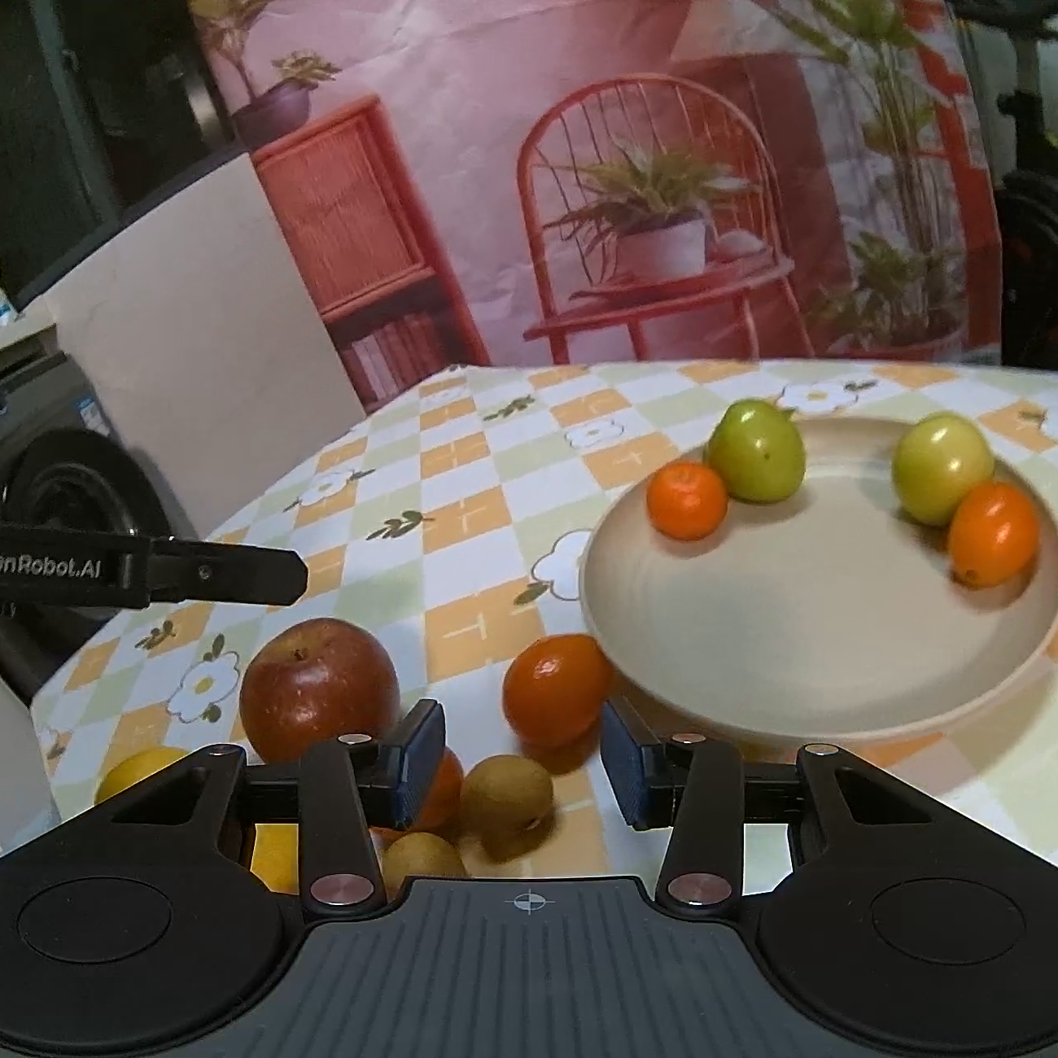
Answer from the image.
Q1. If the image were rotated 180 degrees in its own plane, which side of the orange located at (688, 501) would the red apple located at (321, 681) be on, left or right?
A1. Right

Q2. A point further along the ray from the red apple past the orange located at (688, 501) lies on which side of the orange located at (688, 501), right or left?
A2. Right

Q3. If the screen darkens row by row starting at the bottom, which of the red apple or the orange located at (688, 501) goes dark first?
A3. The red apple

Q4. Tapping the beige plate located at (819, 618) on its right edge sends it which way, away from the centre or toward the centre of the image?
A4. Toward the centre

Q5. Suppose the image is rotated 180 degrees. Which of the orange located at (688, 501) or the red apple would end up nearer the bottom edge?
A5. The orange

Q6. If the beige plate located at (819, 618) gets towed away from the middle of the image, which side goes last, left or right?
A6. Left

